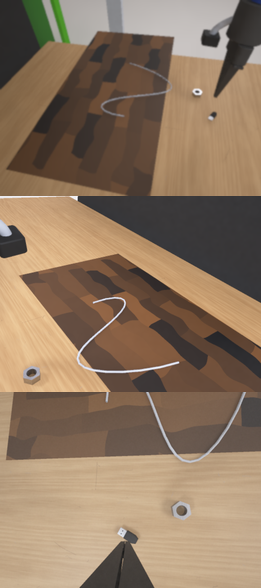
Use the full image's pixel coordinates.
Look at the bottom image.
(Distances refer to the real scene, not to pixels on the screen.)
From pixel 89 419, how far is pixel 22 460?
0.523 ft

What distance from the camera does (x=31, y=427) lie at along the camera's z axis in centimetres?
25.4

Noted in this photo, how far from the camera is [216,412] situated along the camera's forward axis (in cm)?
20.9

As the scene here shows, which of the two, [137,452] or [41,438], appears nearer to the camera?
[137,452]

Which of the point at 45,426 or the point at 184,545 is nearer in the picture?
the point at 184,545

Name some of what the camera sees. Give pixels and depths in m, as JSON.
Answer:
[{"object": "nut", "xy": [186, 510], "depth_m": 0.192}, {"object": "plug", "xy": [128, 536], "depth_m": 0.199}]

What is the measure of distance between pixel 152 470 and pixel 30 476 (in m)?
0.24

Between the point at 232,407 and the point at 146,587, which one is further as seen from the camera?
the point at 232,407

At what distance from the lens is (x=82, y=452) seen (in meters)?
0.23

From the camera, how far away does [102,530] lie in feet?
0.70

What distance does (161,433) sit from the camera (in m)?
0.22

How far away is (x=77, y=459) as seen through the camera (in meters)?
0.23

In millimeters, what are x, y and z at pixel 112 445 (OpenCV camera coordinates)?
(-34, -83, 227)

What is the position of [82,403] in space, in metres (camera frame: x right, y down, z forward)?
(-0.096, -0.173, 0.244)

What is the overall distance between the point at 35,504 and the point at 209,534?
31.2 cm

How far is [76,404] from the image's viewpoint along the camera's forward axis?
246 mm

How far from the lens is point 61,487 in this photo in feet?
0.76

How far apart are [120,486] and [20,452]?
22.3 centimetres
